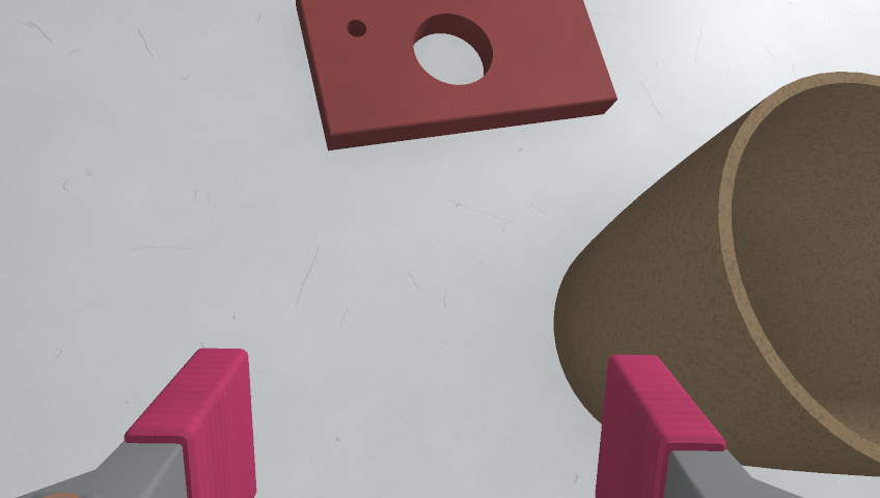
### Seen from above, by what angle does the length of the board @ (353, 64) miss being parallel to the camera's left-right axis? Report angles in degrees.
14°

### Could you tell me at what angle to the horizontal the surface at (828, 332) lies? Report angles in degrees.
87°

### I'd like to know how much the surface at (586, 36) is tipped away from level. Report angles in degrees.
0°

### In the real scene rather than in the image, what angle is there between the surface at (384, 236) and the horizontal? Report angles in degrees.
0°

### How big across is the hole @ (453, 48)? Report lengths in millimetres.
26 mm

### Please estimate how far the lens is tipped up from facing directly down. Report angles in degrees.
21°

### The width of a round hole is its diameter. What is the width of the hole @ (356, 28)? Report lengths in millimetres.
6 mm

